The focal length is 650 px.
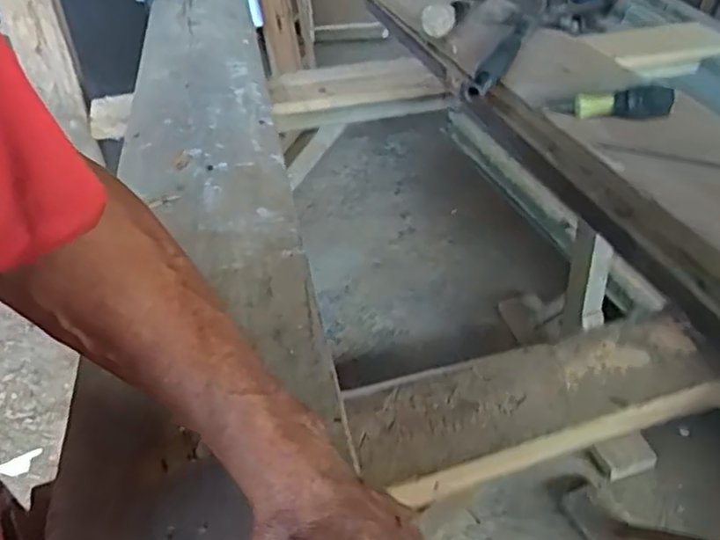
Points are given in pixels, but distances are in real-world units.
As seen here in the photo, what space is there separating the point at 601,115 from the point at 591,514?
0.925 m

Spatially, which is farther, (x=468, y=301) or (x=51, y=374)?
(x=468, y=301)

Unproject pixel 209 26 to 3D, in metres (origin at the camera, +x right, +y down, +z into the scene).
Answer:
(-0.271, -0.439, 1.176)

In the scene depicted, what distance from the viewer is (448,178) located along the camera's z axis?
7.636 ft

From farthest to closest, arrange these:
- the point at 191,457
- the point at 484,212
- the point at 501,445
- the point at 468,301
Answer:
the point at 484,212, the point at 468,301, the point at 501,445, the point at 191,457

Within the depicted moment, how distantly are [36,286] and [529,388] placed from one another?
1.180ft

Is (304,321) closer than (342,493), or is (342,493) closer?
(342,493)

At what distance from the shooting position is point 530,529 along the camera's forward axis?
135.3 centimetres

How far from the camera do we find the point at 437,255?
2065 millimetres

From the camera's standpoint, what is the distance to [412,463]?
0.462 m

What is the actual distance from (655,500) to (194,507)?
4.117 ft

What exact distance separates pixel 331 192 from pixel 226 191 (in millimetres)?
1712

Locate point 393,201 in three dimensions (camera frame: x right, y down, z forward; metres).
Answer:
(0.119, -0.246, 2.353)

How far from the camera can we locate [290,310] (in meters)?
0.524

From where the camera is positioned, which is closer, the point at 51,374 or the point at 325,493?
the point at 325,493

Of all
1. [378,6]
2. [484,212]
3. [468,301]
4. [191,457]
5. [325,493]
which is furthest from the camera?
[484,212]

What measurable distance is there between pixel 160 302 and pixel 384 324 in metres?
1.531

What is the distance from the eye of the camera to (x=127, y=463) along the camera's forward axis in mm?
408

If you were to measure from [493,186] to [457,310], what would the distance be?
496 millimetres

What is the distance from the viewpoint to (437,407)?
505 millimetres

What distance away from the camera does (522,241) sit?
2048 mm

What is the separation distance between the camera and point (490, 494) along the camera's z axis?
1.374 metres

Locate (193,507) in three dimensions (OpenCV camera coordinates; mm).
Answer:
(-97, 138, 379)
